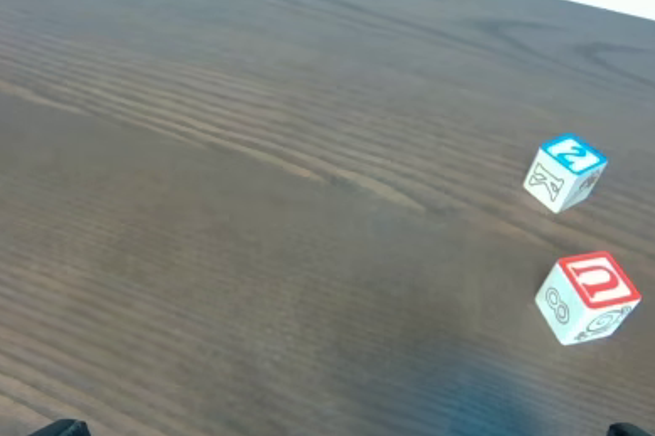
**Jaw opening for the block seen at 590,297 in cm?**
4.2 cm

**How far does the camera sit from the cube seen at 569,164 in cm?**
30.7 cm

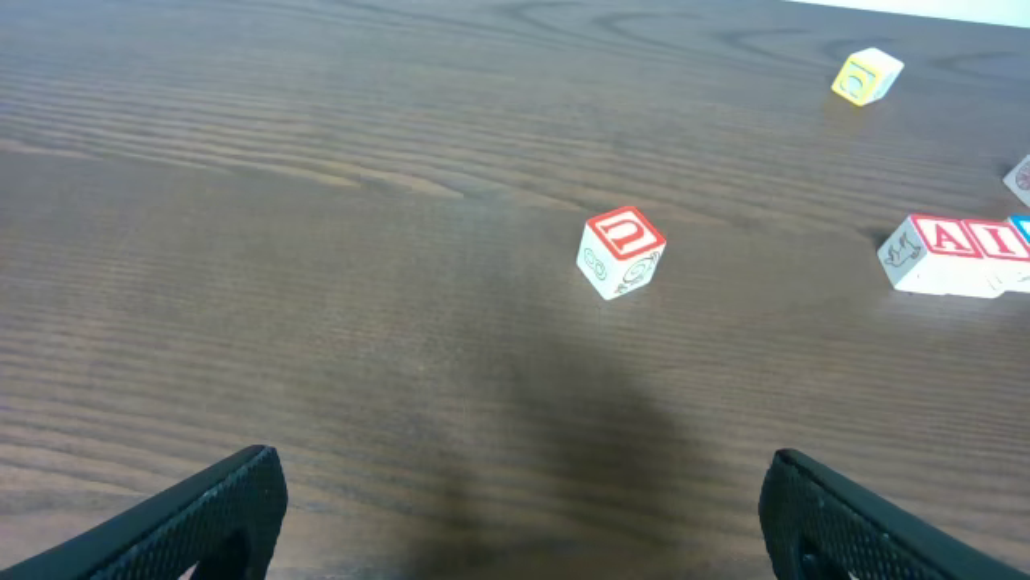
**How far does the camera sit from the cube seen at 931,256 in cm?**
26.8 cm

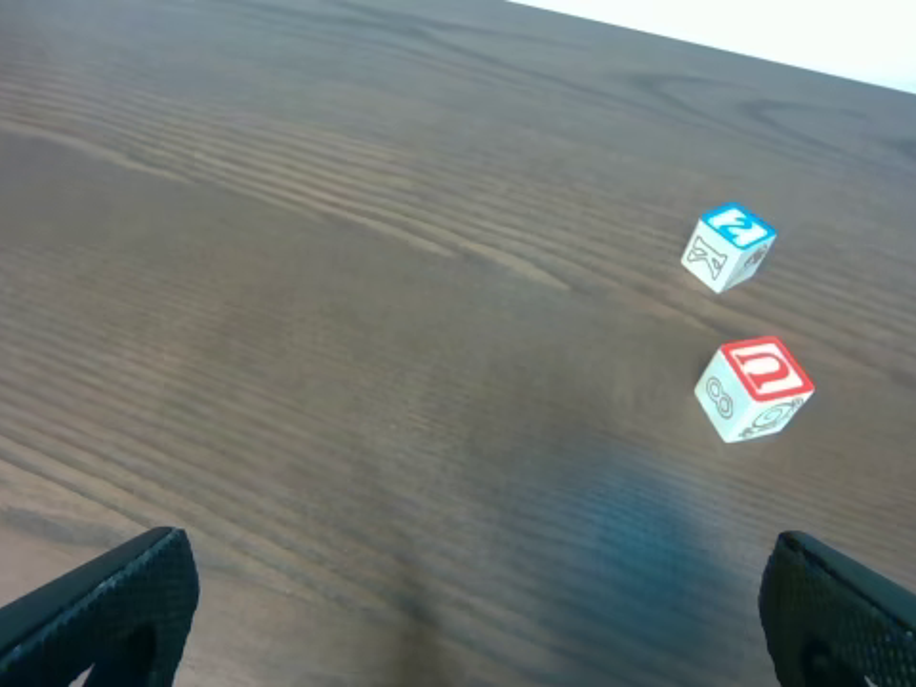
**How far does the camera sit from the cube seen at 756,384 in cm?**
24.6 cm

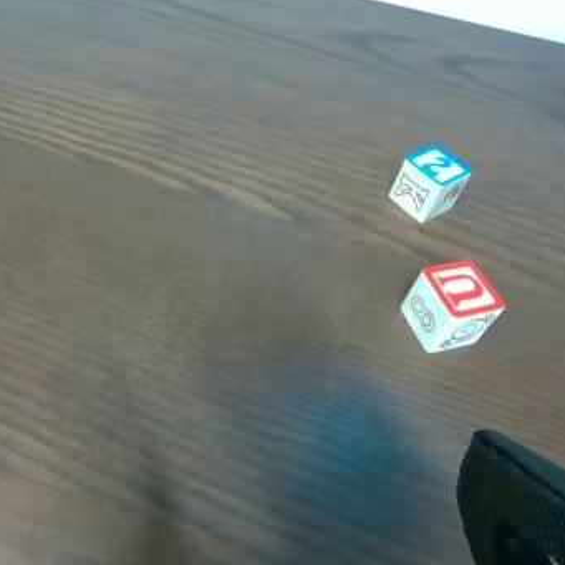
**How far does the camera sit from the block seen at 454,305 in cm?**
24.5 cm

